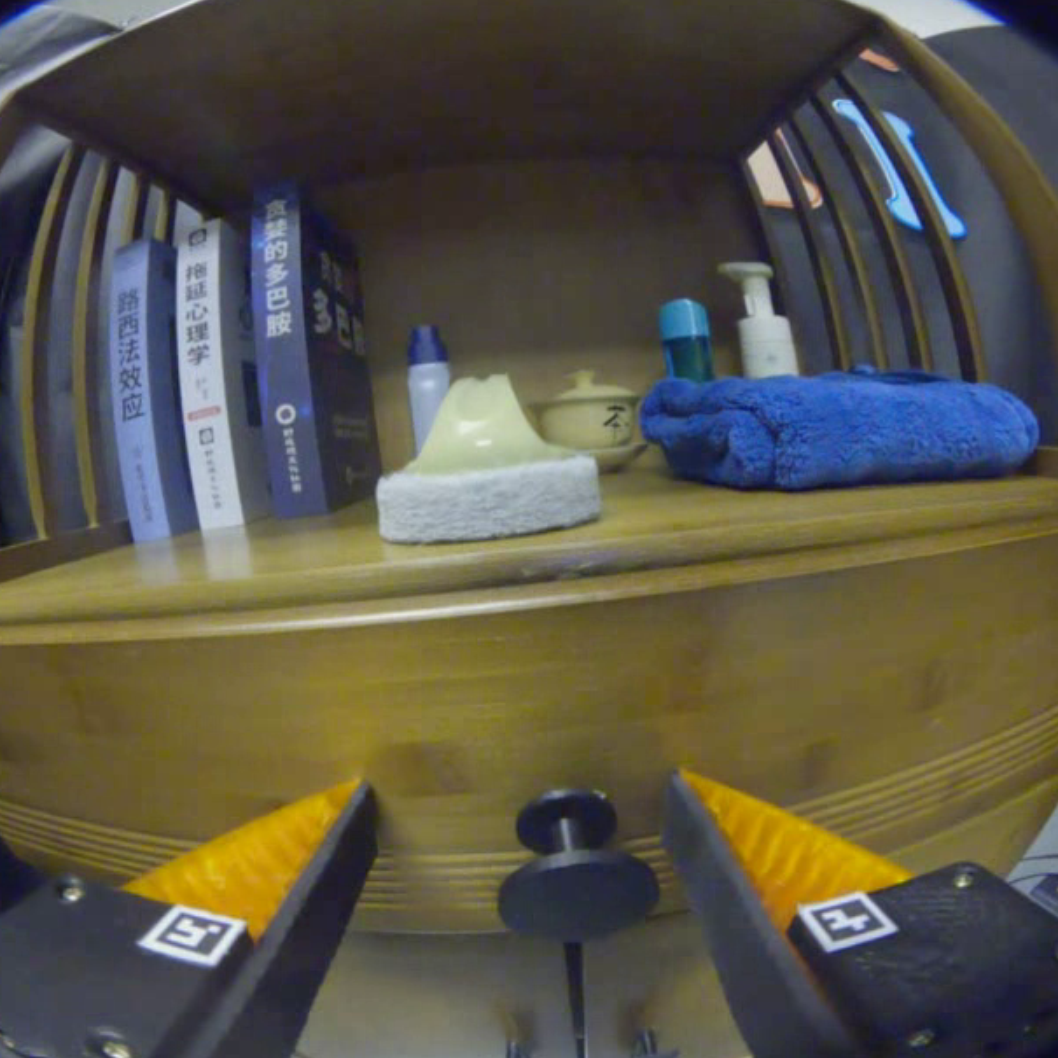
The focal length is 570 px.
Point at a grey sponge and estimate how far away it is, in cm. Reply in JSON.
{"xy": [509, 501], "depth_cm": 16.4}
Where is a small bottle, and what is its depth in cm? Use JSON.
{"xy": [424, 355], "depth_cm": 37.5}
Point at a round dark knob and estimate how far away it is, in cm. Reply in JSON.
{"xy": [579, 894], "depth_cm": 11.1}
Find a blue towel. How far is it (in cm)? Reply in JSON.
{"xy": [859, 425], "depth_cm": 19.0}
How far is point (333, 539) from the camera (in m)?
0.205
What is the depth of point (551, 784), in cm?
14.5
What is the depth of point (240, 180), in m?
0.350
